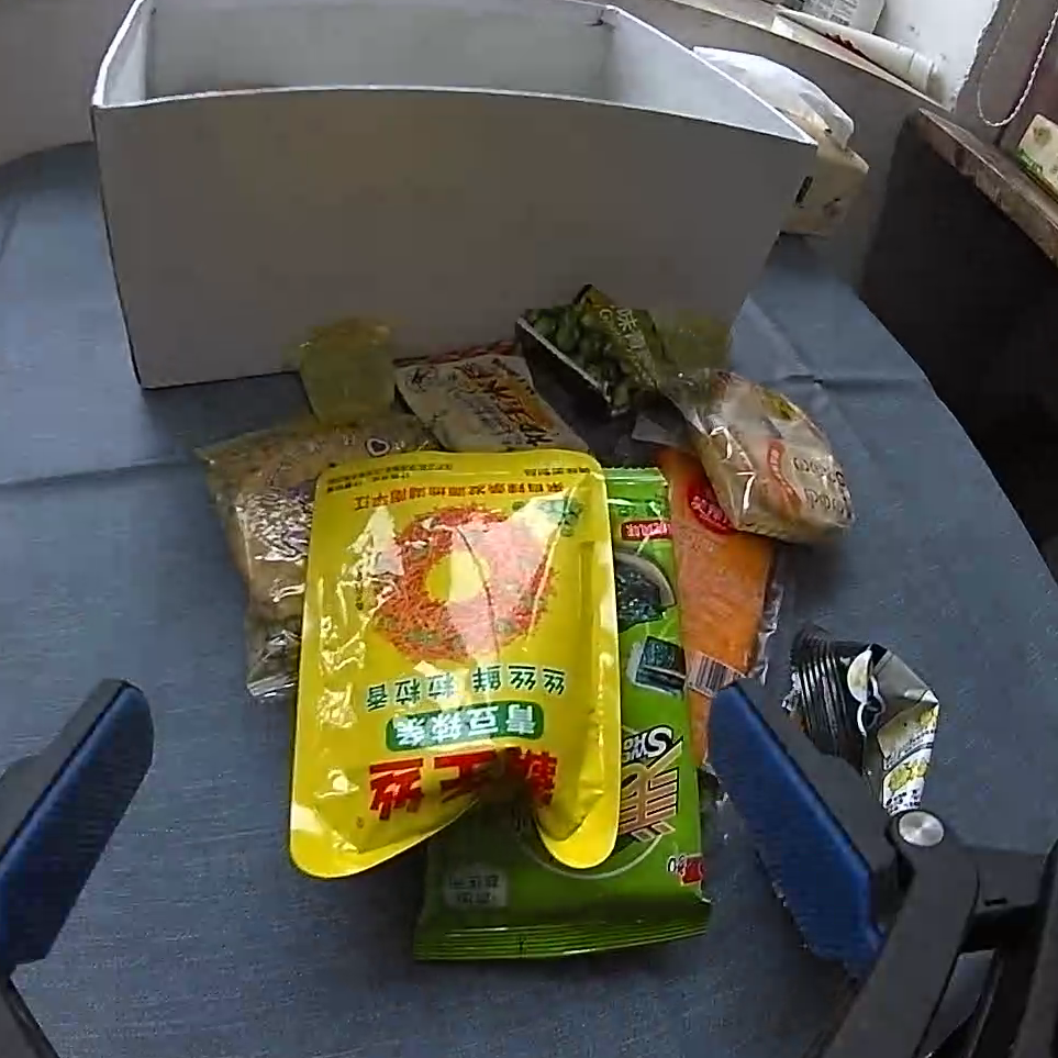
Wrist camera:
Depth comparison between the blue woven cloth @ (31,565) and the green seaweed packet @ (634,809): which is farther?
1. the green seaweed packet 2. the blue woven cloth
2
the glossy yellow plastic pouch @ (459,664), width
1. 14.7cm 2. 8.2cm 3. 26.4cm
2
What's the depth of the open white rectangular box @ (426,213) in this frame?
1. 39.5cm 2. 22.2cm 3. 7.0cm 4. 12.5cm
2
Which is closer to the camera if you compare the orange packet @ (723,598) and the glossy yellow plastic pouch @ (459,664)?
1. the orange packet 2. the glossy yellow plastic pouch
2
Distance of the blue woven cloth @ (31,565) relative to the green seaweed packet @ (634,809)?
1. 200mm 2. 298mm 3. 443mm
1
